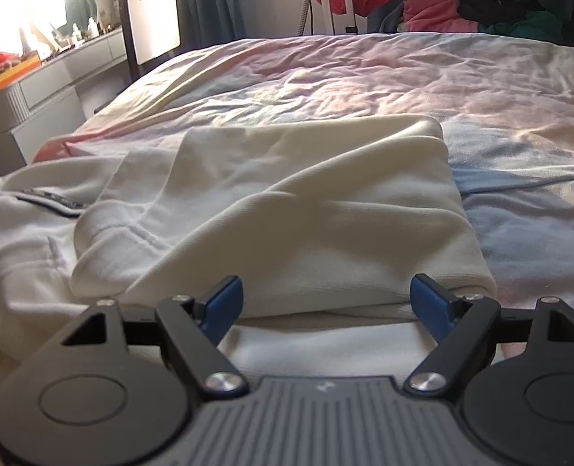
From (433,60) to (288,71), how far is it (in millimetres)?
252

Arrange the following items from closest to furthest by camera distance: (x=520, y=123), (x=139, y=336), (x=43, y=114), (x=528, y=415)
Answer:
(x=528, y=415) → (x=139, y=336) → (x=520, y=123) → (x=43, y=114)

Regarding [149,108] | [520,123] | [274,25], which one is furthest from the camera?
[274,25]

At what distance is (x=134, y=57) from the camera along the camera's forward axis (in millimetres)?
1244

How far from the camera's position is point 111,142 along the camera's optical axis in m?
0.527

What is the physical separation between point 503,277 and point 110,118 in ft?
2.217

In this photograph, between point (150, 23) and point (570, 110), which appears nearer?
point (570, 110)

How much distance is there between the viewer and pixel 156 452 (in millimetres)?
48

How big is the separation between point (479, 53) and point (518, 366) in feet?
2.046

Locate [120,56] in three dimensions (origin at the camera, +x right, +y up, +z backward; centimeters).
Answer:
(-82.5, 81.3, -138.3)

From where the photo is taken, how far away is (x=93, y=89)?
1.309 m

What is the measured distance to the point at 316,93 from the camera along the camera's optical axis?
1.497ft

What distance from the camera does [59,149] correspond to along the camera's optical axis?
0.521 m

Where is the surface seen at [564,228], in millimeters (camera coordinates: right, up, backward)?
(196, -1, -192)

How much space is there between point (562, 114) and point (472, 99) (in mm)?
122

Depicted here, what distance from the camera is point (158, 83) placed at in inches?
25.15

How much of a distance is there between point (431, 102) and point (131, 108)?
1.759ft

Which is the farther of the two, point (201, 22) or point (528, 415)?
point (201, 22)

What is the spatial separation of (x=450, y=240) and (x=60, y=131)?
59.64 inches

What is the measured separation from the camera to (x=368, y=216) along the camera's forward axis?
0.540 ft

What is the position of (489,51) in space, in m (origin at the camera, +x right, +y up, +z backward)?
(0.358, 0.323, -0.488)

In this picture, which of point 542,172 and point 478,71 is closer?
point 542,172

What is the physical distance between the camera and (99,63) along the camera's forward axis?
1.291 metres
